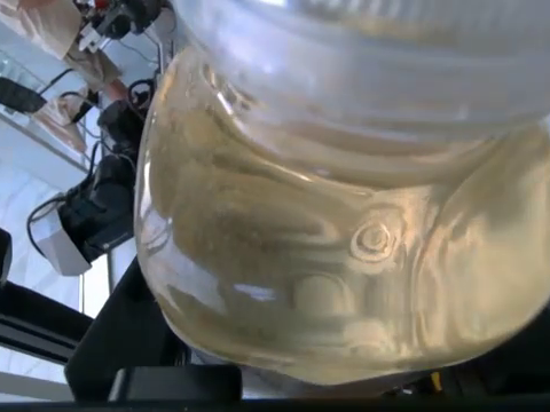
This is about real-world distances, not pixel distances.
distance from point column 68, row 126 to point column 119, row 173 is roughly 2.80 m
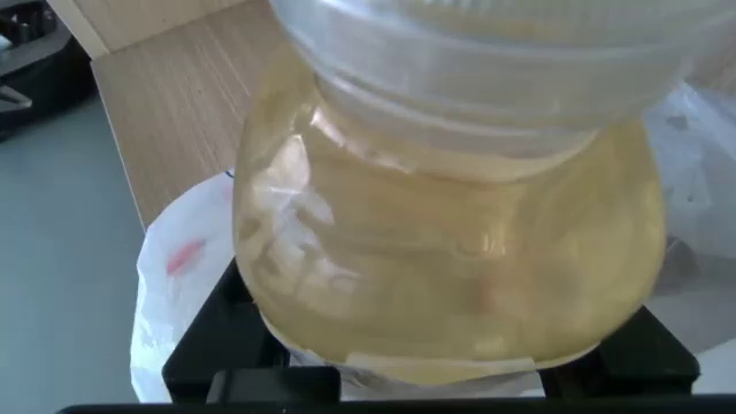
distance from point column 238, row 115 to point column 131, row 169 is roughly 0.11 m
